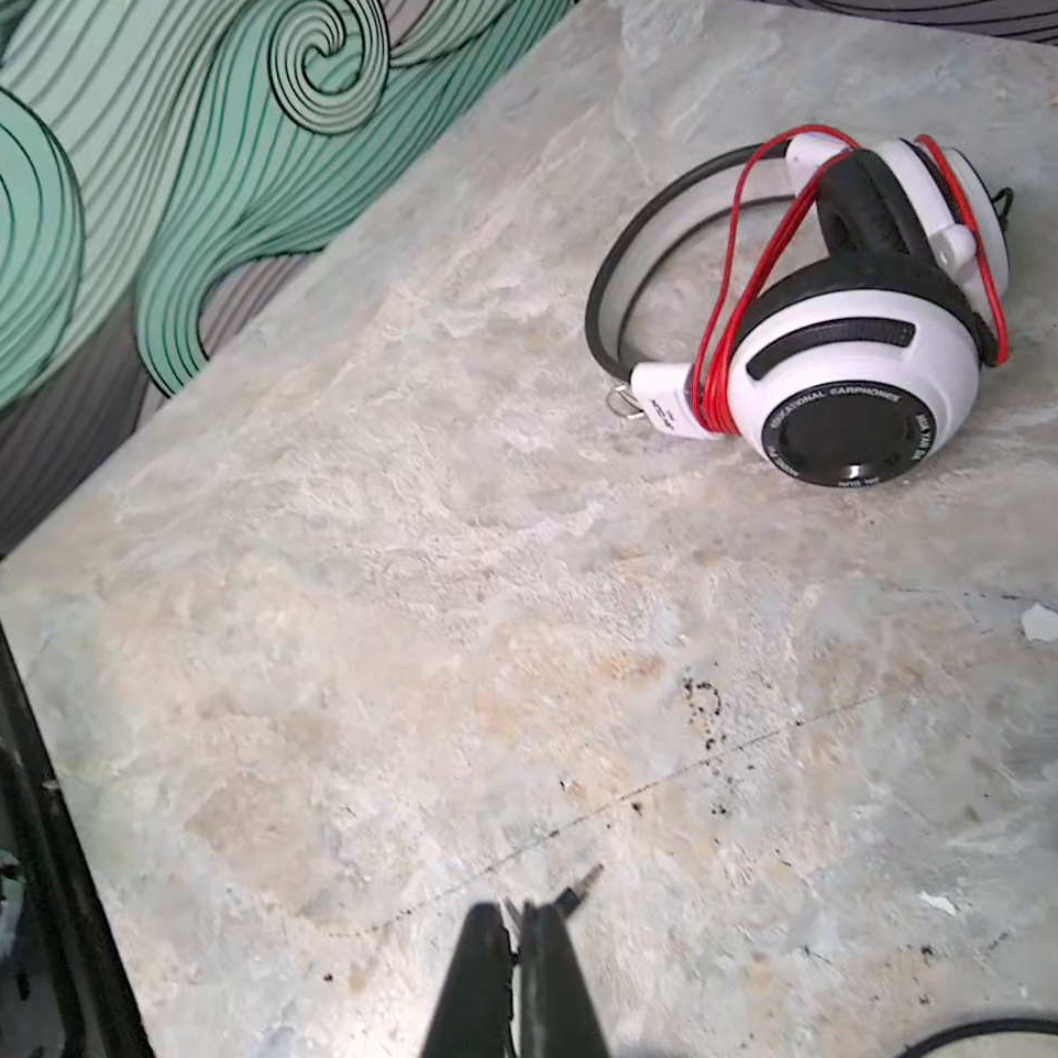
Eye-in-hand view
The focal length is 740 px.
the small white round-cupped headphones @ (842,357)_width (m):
0.211
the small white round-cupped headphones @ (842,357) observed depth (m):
0.288
